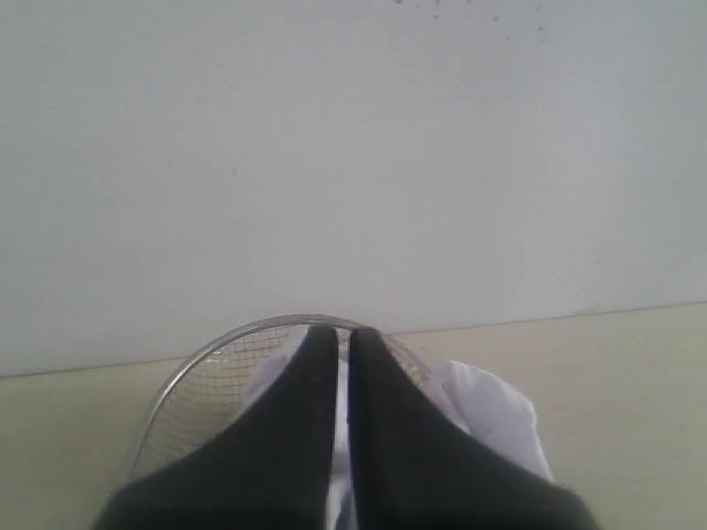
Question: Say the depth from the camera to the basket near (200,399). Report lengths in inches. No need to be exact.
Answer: ~16 inches.

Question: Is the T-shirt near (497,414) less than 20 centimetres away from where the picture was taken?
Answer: No.

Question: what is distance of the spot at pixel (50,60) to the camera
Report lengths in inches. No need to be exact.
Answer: ~11 inches.

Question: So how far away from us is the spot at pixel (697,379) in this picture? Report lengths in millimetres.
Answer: ~458 millimetres.

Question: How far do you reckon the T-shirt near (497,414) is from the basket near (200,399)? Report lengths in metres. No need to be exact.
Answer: ~0.22 metres.

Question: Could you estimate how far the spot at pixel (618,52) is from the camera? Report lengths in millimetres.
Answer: ~329 millimetres.

